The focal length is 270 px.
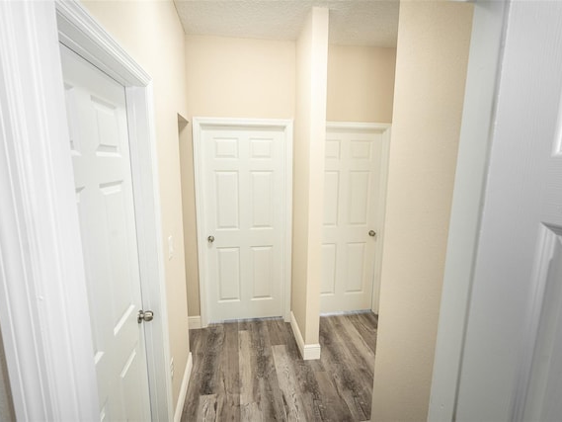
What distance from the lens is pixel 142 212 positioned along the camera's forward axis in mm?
1255

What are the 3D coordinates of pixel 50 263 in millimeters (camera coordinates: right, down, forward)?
(-409, 93, 470)

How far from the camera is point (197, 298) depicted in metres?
2.67

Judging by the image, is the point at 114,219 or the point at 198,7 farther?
the point at 198,7

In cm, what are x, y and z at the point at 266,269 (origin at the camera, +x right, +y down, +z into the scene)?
(-15, 61, 277)

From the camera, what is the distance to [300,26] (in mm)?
2146

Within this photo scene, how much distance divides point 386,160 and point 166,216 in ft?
7.25

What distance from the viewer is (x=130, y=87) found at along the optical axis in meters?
1.17

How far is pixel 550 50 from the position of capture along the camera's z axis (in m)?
0.42

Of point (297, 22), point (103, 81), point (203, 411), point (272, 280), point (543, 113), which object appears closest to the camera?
point (543, 113)

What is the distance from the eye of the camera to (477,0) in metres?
0.56

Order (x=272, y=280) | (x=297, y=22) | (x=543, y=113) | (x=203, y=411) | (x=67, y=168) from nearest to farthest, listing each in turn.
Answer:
(x=543, y=113) → (x=67, y=168) → (x=203, y=411) → (x=297, y=22) → (x=272, y=280)

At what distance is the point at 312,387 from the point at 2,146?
86.6 inches

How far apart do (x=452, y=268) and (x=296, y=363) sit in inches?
76.1

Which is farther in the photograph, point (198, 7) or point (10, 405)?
point (198, 7)

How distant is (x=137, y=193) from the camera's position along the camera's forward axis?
124cm

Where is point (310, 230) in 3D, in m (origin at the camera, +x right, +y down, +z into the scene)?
(0.23, 0.16, 2.09)

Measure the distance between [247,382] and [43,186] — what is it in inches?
80.8

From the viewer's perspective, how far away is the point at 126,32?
99 cm

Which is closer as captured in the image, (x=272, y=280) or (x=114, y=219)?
(x=114, y=219)

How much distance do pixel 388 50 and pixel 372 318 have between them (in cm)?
273

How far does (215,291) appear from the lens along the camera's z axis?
2741mm

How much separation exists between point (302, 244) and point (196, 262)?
1089 mm
